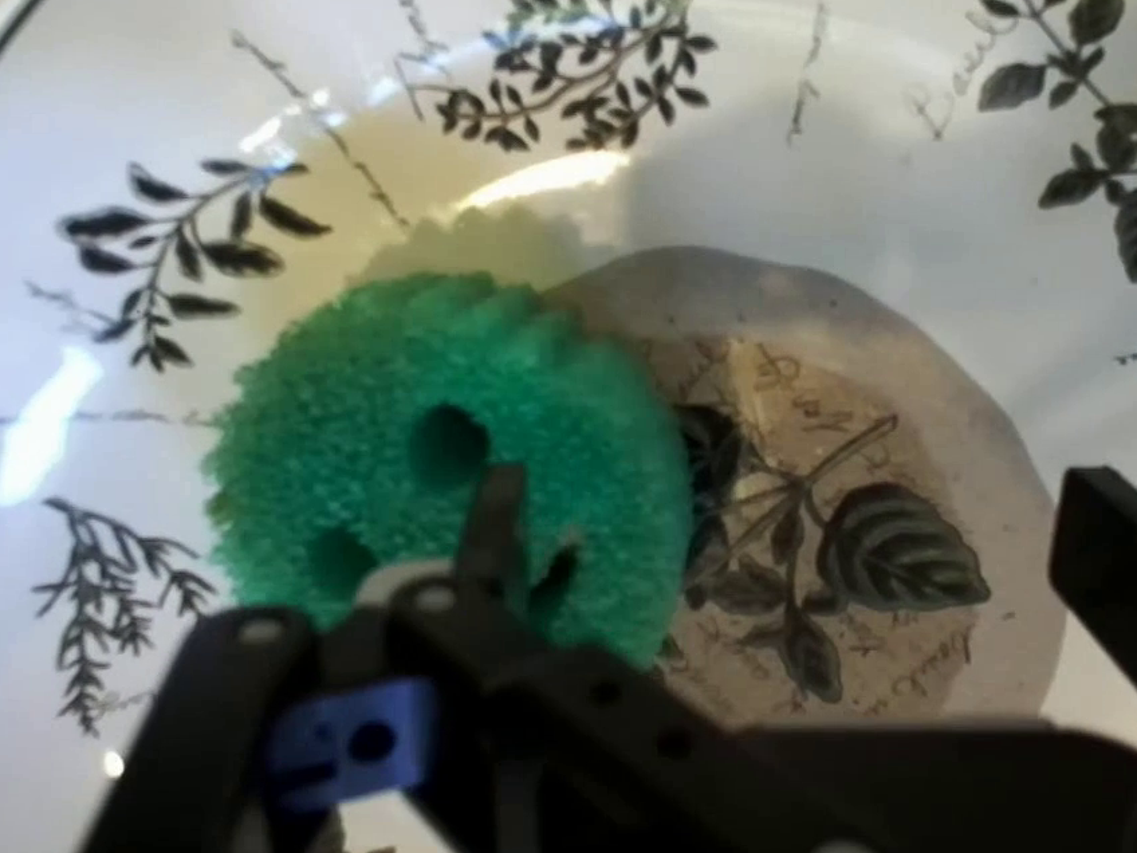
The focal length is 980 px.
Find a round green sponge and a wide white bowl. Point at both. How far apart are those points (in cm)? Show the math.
Round green sponge: pixel (355, 372), depth ≈ 17.8 cm
Wide white bowl: pixel (849, 197), depth ≈ 19.0 cm
Offset across the image ≈ 9.8 cm
Depth offset = 19.0 - 17.8 = 1.2 cm
Total distance = sqrt(offset across the image^2 + depth offset^2) = sqrt(9.8^2 + 1.2^2) = 9.9 cm
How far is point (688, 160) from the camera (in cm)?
19.5
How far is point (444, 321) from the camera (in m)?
0.18
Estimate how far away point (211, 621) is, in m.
0.11
